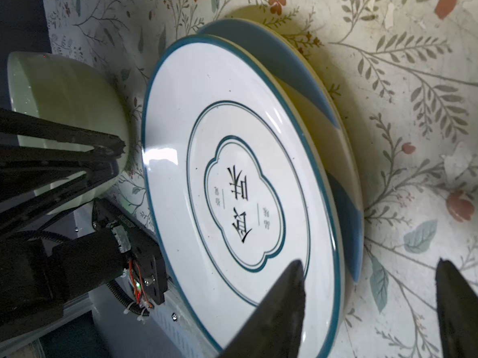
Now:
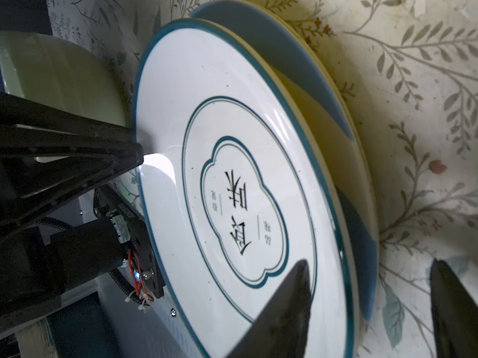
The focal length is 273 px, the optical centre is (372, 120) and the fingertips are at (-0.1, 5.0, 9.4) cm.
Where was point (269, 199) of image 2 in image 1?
[268, 187]
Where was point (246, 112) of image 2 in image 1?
[248, 113]
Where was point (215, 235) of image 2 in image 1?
[218, 227]
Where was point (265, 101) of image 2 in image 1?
[266, 102]
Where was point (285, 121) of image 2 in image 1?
[284, 118]
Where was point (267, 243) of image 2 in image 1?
[266, 228]
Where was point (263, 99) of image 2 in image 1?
[264, 100]
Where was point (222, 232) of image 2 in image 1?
[224, 224]
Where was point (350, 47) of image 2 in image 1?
[335, 55]
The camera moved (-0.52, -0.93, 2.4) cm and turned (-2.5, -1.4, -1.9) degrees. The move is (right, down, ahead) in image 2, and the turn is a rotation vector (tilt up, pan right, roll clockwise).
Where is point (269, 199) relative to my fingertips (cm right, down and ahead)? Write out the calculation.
In image 1: (268, 187)
Lens distortion: small
With the camera's turn undone = (268, 187) rotated by (2.5, 1.4, 1.9) degrees = (275, 171)
Shift in y = 171 - 199 = -28 px
Pixels from centre = 171 - 120 = 51 px
Depth = (focal length × move down - pixels from centre × move ahead) / shift = (273 × (-0.93) - 51 × 2.4) / (-28) = (-253.89 - 122.4) / (-28) = -376.29 / (-28) = 13.4 cm
Right of the camera ≈ -5.0 cm
Down from the camera ≈ 3.6 cm
Offset = (right, down, depth) - fingertips = (-5.0, 3.6, 13.4) - (-0.1, 5.0, 9.4) = (-4.9, -1.4, 4.0) cm
Between the fingers? no
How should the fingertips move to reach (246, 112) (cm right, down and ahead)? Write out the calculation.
In image 1: (248, 113)
Lens distortion: small
With the camera's turn undone = (248, 113) rotated by (2.5, 1.4, 1.9) degrees = (256, 97)
Shift in y = 97 - 112 = -15 px
Pixels from centre = 97 - 120 = -23 px
Depth = (focal length × move down - pixels from centre × move ahead) / shift = (273 × (-0.93) - (-23) × 2.4) / (-15) = (-253.89 - (-55.2)) / (-15) = -198.69 / (-15) = 13.2 cm
Right of the camera = (x - centre x) × depth / focal length = (246 - 372) × 13.2 / 273 = -6.1 cm
Down from the camera = (y - centre y) × depth / focal length = (112 - 120) × 13.2 / 273 = -0.4 cm
Offset = (right, down, depth) - fingertips = (-6.1, -0.4, 13.2) - (-0.1, 5.0, 9.4) = (-6.0, -5.4, 3.8) cm
Between the fingers? no
